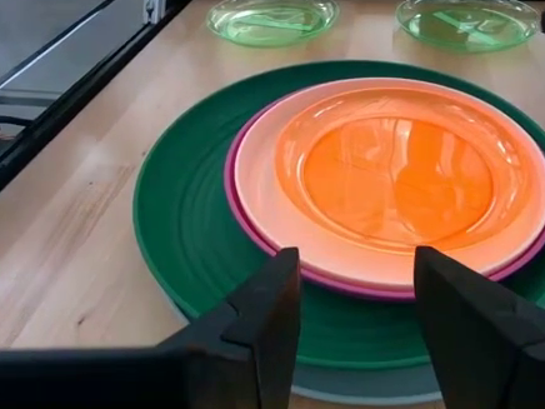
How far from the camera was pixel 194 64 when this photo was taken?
44.0 centimetres

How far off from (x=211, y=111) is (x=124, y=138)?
9.2 centimetres

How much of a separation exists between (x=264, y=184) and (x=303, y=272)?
0.221 ft

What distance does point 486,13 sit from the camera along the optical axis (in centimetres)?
46.6

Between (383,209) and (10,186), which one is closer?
(383,209)

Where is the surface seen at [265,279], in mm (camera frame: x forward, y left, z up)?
(87, 1, -16)

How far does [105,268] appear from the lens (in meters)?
0.255

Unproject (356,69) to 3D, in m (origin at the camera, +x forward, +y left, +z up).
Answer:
(0.315, -0.066, 0.104)

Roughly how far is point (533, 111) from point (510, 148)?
121 millimetres

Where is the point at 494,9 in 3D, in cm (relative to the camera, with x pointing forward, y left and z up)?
(47.0, -26.7, 23.5)

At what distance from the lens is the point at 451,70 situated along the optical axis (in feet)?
1.256

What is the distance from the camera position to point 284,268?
9.3cm

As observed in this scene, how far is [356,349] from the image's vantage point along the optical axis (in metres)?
0.174

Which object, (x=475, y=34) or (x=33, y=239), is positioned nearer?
(x=33, y=239)

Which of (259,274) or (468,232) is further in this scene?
(468,232)

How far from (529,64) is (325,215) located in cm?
30.7

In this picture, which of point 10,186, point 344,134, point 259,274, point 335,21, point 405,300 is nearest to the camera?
point 259,274

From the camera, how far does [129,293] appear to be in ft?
0.788

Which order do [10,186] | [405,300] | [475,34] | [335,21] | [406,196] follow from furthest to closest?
[335,21] > [475,34] > [10,186] > [406,196] > [405,300]

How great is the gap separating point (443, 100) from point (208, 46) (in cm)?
29.4

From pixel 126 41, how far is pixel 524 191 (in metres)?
0.442

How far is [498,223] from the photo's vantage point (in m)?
0.205

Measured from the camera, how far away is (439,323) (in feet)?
0.281
